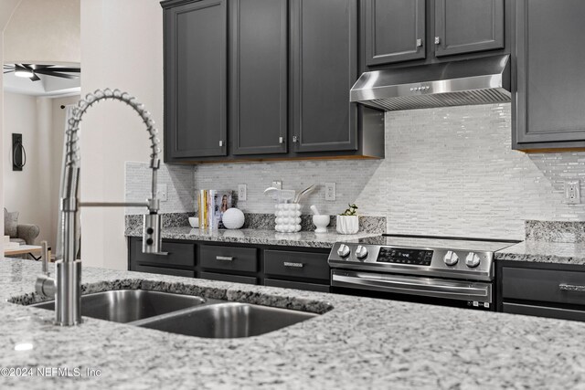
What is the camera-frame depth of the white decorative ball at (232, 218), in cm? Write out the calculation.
Edge pixels: (221, 218), (245, 218)
Real span parallel to the image plane ≈ 17.0 cm
Apparent span = 245 − 221 = 24 px
Focal length ≈ 550 px
Depth = focal length × real span ÷ apparent span = 550 × 17.0 ÷ 24 = 389.6 cm
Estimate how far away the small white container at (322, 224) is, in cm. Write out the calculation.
Edge pixels: (321, 214), (321, 233)
Real span parallel to the image plane ≈ 12.2 cm
Apparent span = 233 − 214 = 19 px
Depth = focal length × real span ÷ apparent span = 550 × 12.2 ÷ 19 = 353.2 cm
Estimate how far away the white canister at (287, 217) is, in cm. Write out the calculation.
Edge pixels: (287, 202), (287, 233)
Real span parallel to the image plane ≈ 20.1 cm
Apparent span = 233 − 202 = 31 px
Depth = focal length × real span ÷ apparent span = 550 × 20.1 ÷ 31 = 356.6 cm
